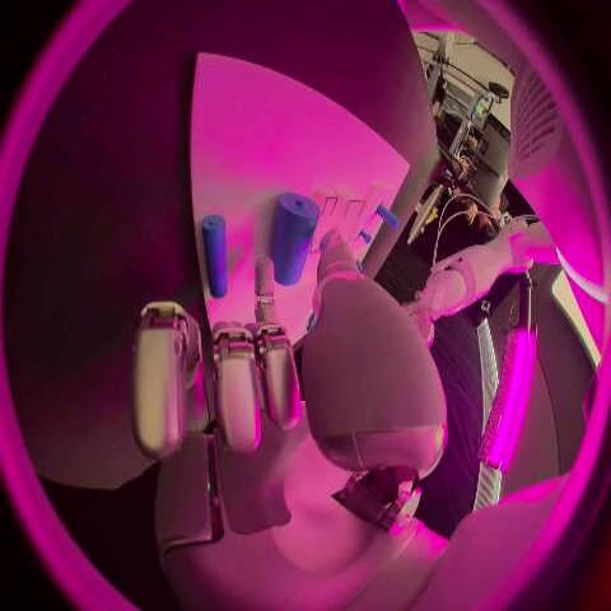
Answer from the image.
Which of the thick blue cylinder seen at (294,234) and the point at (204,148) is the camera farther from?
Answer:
thick blue cylinder seen at (294,234)
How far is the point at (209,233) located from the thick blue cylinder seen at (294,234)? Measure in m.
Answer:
0.062
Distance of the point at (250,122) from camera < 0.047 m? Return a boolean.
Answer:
False
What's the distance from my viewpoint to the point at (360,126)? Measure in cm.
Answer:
13.0
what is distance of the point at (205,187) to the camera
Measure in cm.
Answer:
8.1
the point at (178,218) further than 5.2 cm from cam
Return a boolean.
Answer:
True
